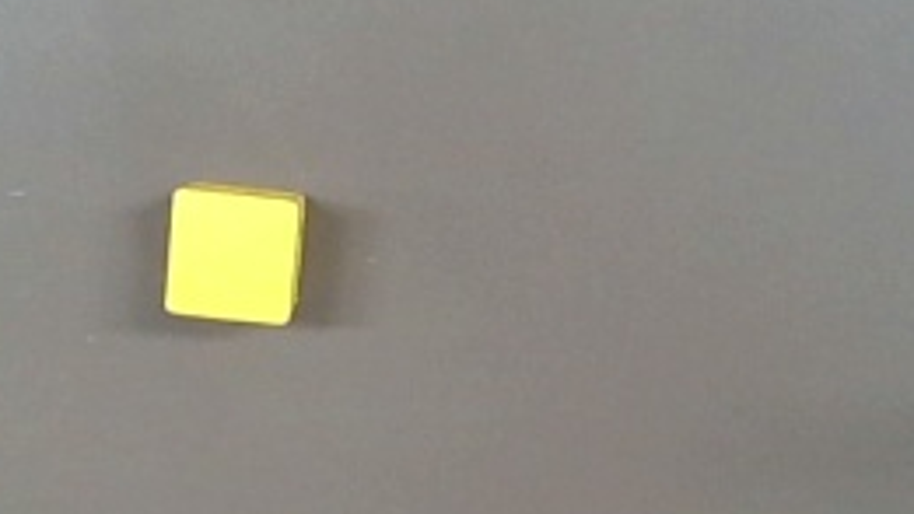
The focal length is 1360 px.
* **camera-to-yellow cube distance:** 52.4 cm.
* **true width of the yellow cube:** 5.1 cm.
